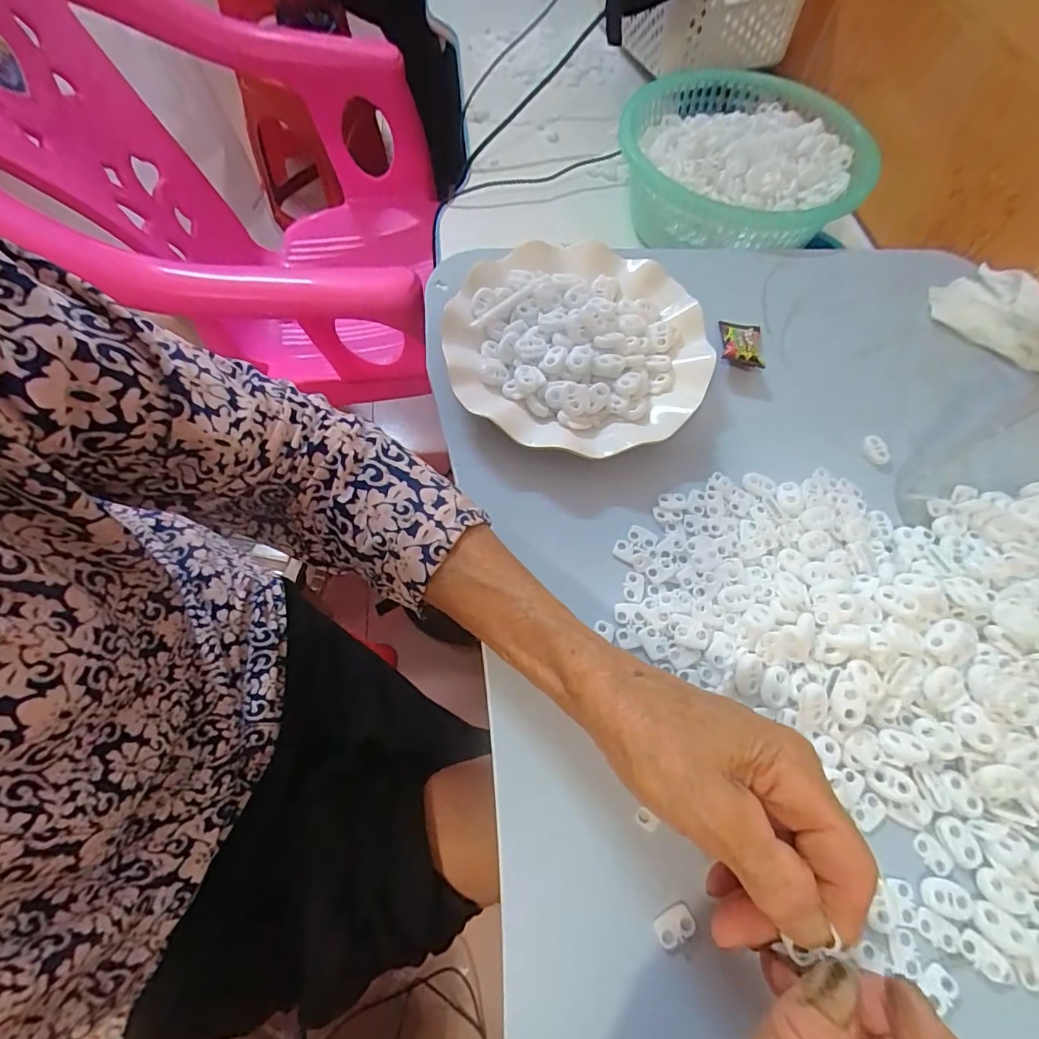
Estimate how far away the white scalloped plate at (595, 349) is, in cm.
35.2
